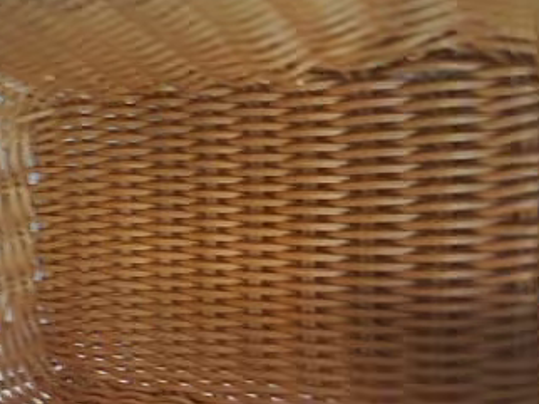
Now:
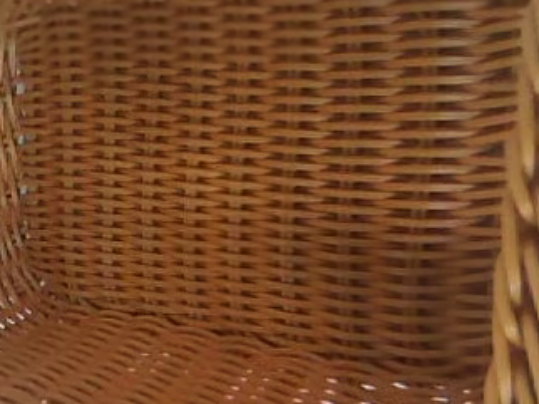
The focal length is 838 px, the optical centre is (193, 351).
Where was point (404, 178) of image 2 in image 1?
[424, 249]
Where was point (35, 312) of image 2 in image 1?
[53, 396]
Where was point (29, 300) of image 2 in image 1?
[46, 385]
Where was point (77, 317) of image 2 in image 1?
[96, 400]
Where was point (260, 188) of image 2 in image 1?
[280, 265]
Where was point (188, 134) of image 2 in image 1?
[205, 216]
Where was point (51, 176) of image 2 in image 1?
[66, 262]
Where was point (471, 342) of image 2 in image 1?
out of view
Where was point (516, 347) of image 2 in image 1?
out of view
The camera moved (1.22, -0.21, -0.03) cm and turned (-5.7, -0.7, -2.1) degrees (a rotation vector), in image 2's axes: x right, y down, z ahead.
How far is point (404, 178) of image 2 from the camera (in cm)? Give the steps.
In image 1: (424, 249)
Lens distortion: small
Without the rotation = (424, 249) rotated by (5.7, 0.7, 2.1) degrees = (444, 172)
Disparity in x = 444 - 404 = 40 px
Pixels from centre = 444 - 193 = 251 px
Depth = (focal length * move right - pixels from centre * move ahead) / disparity = (838 * 1.22 - 251 * (-0.03)) / 40 = (1022.36 - (-7.53)) / 40 = 1029.89 / 40 = 25.7 cm
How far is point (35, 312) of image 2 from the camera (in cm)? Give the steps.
In image 1: (53, 396)
Lens distortion: small
Without the rotation = (53, 396) rotated by (5.7, 0.7, 2.1) degrees = (63, 308)
Disparity in x = 63 - 35 = 28 px
Pixels from centre = 63 - 193 = -130 px
Depth = (focal length * move right - pixels from centre * move ahead) / disparity = (838 * 1.22 - (-130) * (-0.03)) / 28 = (1022.36 - 3.9) / 28 = 1018.46 / 28 = 36.4 cm
